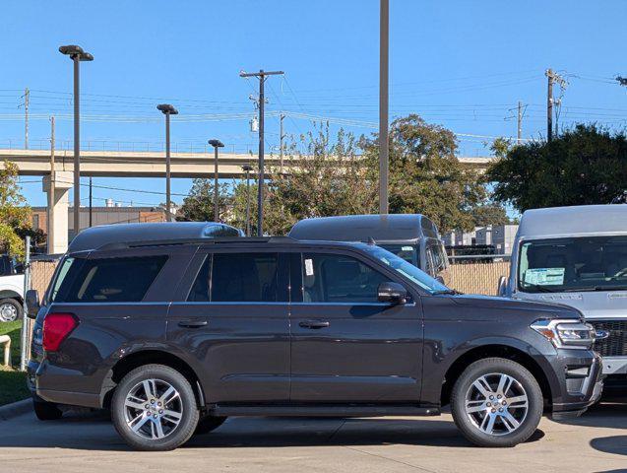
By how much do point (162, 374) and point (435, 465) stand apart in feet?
8.58

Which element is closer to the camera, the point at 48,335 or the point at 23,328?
the point at 48,335

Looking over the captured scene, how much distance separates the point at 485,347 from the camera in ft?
28.0

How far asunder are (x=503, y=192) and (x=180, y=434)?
124ft

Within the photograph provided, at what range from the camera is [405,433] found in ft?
31.8

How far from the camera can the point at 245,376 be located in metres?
8.56

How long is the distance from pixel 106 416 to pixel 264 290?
4.15 m

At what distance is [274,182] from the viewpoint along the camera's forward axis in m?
45.9

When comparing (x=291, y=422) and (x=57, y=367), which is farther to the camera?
(x=291, y=422)

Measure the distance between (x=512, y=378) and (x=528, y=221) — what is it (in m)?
4.23

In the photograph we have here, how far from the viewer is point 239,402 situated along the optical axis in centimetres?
862

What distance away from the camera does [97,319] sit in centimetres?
880

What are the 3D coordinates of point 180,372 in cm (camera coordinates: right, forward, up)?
(-123, 879, -127)

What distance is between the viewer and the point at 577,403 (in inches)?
333

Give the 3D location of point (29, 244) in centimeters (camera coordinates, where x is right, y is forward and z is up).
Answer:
(-473, 1574, -14)

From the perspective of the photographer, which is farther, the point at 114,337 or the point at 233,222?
the point at 233,222

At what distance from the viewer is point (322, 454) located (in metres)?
8.45

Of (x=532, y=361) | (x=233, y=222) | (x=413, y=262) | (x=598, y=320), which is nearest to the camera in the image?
(x=532, y=361)

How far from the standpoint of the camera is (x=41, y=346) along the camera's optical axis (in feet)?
29.7

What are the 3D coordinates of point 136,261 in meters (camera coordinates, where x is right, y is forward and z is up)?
(-1.70, 9.11, -0.24)

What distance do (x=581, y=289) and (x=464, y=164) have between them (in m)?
56.7

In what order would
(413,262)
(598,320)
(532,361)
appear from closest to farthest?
1. (532,361)
2. (598,320)
3. (413,262)

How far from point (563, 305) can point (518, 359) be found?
2.11 ft
